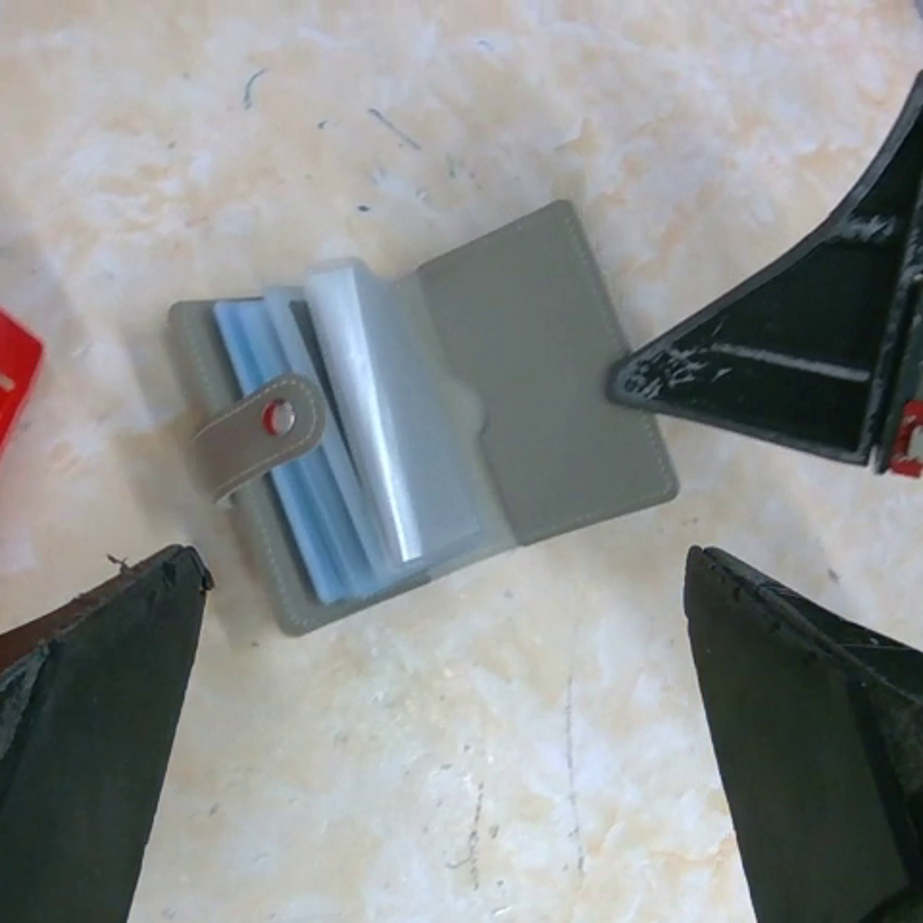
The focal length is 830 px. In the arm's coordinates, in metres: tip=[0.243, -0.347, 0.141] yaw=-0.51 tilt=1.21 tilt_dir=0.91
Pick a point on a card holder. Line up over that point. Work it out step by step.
Card holder: at (537, 368)
Going straight down, the gripper lands at: (302, 631)
Offset right in the picture: about 0.072 m
Offset up in the picture: about 0.091 m
Picture right, in the arm's axes = (cos(yaw), sin(yaw)) = (cos(-0.51), sin(-0.51)) = (0.873, -0.488)
Picture up, in the arm's axes = (-sin(yaw), cos(yaw)) = (0.488, 0.873)
Move = offset right * picture right + offset up * picture up = 0.072 * (0.873, -0.488) + 0.091 * (0.488, 0.873) = (0.107, 0.044) m
New position = tip + move = (0.243, -0.347) + (0.107, 0.044) = (0.350, -0.303) m
Distance to move = sqrt(0.107^2 + 0.044^2) = 0.116 m
Lined up before moving (within 0.02 m)? 0.116 >= 0.02, so no
